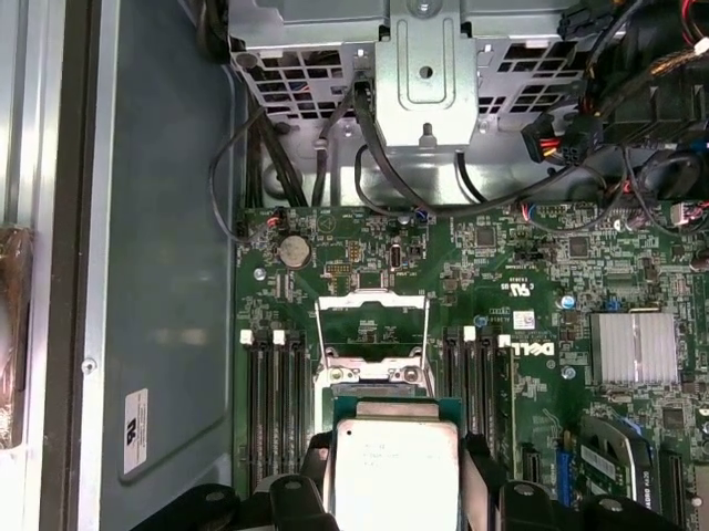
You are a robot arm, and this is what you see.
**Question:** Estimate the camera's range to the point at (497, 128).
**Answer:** 300 mm

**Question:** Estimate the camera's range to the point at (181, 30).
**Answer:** 215 mm

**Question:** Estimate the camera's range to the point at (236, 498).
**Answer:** 104 mm

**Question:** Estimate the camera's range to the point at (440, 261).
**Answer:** 281 mm

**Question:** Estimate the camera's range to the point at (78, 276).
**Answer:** 141 mm

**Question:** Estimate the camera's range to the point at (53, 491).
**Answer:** 134 mm

